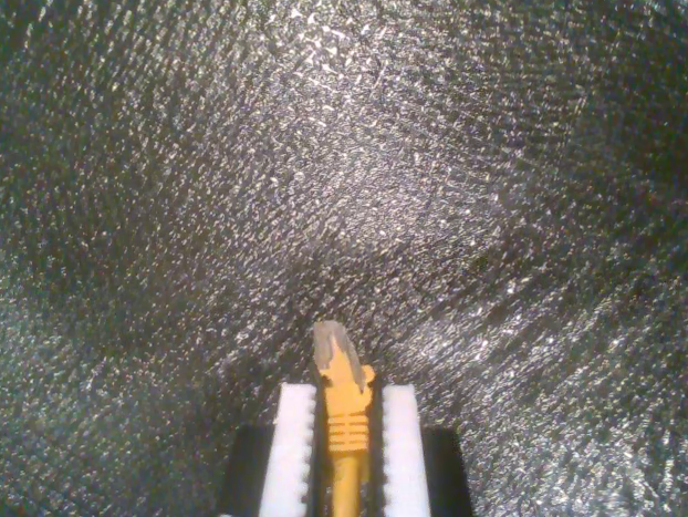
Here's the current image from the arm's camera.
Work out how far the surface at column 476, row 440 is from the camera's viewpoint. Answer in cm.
31.9 cm
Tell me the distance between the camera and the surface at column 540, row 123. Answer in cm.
33.4 cm
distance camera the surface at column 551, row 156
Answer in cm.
33.1 cm
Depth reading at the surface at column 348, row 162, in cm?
33.9 cm
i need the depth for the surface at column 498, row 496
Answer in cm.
31.5 cm
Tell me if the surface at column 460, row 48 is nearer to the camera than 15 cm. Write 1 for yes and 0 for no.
0
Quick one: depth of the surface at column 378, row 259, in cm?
33.2 cm
